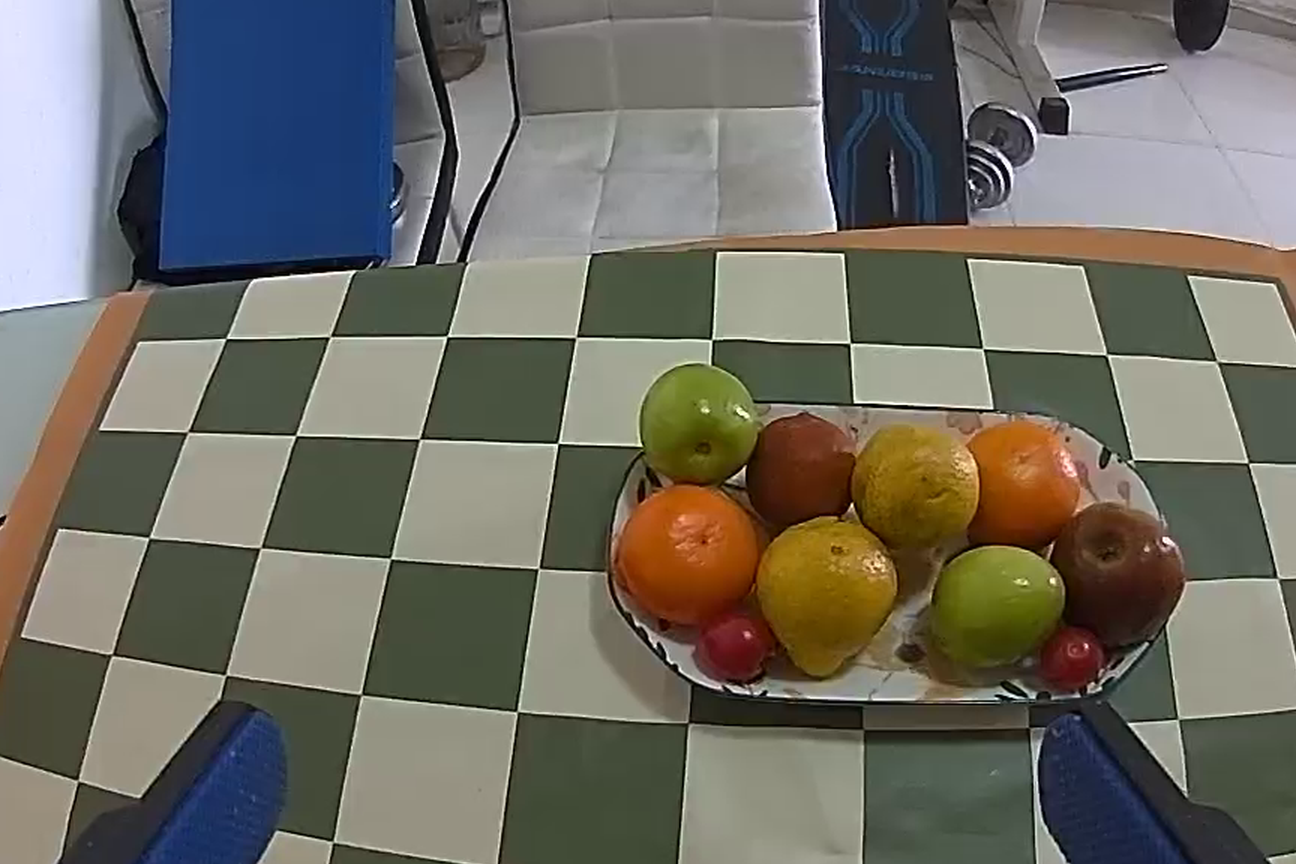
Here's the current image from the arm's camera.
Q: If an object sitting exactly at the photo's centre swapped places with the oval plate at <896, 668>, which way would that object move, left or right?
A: right
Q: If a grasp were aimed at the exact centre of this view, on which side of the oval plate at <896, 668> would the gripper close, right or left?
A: left
